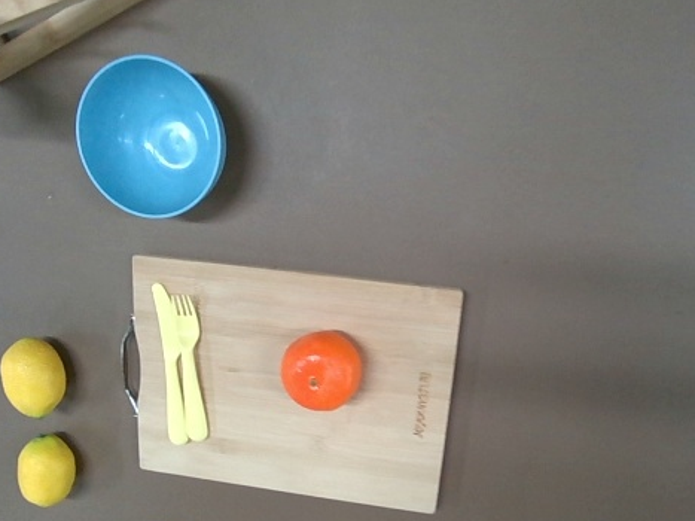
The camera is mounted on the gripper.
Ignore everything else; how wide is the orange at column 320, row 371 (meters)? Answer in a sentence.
The estimated width of the orange at column 320, row 371 is 0.074 meters.

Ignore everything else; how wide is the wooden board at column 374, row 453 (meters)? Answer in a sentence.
The estimated width of the wooden board at column 374, row 453 is 0.324 meters.

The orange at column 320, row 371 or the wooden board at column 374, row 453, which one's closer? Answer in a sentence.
In the depth comparison of the wooden board at column 374, row 453 and the orange at column 320, row 371, the closer one is the orange.

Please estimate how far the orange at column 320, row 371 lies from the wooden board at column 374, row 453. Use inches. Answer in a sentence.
The distance separating the orange at column 320, row 371 and the wooden board at column 374, row 453 is roughly 5.0 inches.

